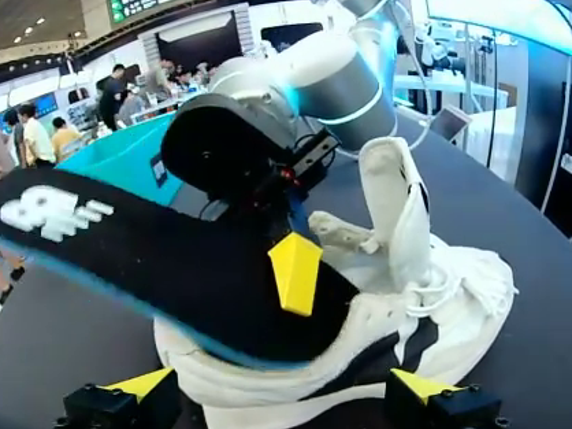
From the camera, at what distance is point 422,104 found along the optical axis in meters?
2.907

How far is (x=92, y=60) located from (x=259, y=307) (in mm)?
8752

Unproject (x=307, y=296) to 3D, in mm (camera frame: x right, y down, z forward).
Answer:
(11, 43, 147)

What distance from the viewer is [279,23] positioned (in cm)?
588.0

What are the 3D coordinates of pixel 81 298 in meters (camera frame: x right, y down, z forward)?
(-0.287, 0.104, 0.319)

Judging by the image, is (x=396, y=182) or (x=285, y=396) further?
(x=396, y=182)

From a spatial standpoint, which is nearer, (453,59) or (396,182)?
(396,182)

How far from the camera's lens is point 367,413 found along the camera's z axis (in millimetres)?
165

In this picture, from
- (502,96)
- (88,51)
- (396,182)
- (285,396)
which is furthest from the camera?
(88,51)

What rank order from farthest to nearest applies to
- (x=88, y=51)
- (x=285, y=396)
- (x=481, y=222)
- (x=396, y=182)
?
1. (x=88, y=51)
2. (x=481, y=222)
3. (x=396, y=182)
4. (x=285, y=396)

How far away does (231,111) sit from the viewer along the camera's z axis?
185 mm

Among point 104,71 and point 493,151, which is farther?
point 104,71

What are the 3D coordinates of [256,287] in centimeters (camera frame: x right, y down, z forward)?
(-1.5, 3.6, 14.0)

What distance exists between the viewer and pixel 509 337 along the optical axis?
18.9cm

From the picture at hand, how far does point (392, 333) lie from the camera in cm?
14.5

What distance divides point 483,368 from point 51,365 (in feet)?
1.475

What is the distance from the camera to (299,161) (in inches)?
7.86

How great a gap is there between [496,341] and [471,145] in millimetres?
1955

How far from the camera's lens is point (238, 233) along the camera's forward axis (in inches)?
6.24

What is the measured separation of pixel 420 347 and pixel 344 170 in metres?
0.411

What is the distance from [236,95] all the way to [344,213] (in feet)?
0.718

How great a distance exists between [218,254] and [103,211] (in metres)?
0.060

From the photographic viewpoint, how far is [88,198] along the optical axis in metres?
0.111
